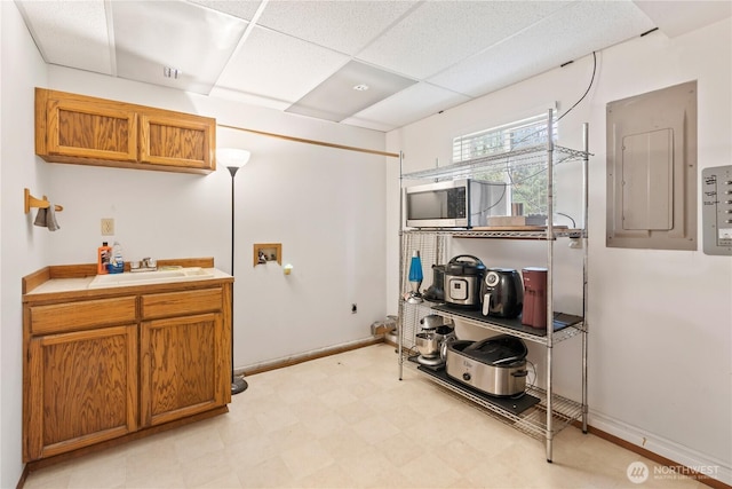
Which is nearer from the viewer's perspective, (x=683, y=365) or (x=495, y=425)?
(x=683, y=365)

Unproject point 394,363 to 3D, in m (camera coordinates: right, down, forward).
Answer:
(0.26, 1.10, 3.30)

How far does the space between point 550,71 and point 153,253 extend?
10.1ft

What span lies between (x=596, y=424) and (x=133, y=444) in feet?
9.05

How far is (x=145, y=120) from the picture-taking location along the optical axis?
91.8 inches

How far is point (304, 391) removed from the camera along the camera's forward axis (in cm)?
275

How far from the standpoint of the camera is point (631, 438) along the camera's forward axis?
2031 mm

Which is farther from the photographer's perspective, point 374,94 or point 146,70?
point 374,94

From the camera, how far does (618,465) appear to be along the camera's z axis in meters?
1.90

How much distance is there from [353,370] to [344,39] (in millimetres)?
2514

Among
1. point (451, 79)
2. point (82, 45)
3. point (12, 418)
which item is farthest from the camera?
point (451, 79)

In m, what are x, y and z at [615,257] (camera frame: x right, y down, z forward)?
(1.48, 0.07, 2.11)

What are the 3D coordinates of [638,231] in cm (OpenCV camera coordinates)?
(153, -7, 201)

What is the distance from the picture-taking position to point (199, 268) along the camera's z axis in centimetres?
272

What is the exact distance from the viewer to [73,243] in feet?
7.77

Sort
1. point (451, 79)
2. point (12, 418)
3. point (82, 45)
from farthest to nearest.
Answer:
point (451, 79)
point (82, 45)
point (12, 418)

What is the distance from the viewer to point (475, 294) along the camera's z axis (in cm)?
247

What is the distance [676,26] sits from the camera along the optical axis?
5.81 feet

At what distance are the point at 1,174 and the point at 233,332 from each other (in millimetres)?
1882

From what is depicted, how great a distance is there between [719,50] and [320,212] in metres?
2.83

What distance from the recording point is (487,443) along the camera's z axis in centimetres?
209

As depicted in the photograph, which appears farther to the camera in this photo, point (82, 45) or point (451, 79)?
point (451, 79)

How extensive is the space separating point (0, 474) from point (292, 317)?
2.04 metres
